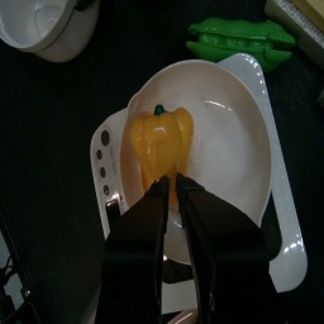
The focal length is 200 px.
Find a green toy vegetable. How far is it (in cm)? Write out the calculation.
Pixel: (241, 38)
Opposite edges: (189, 31), (291, 50)
Size in pixels = √((291 - 189)² + (50 - 31)²) = 104 px
Actual size ≈ 8.9 cm
Depth = focal length × actual size / size in pixels = 200 × 8.9 / 104 = 17.1 cm
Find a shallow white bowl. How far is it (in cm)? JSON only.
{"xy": [234, 152], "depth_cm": 16.1}
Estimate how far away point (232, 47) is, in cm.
17.2
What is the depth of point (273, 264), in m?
0.157
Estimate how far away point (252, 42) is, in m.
0.169
